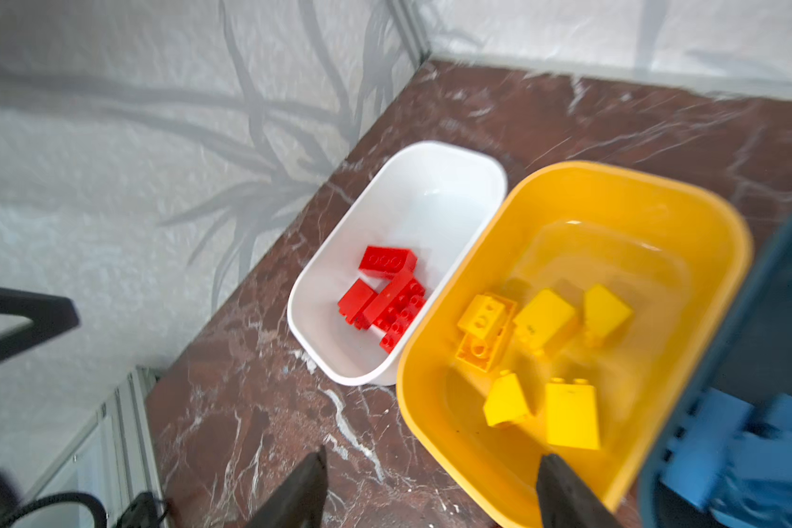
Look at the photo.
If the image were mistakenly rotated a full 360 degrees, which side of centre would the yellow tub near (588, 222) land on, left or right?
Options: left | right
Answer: right
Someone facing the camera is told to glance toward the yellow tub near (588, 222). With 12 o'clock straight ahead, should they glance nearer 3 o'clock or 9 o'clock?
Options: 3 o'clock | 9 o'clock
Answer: 9 o'clock
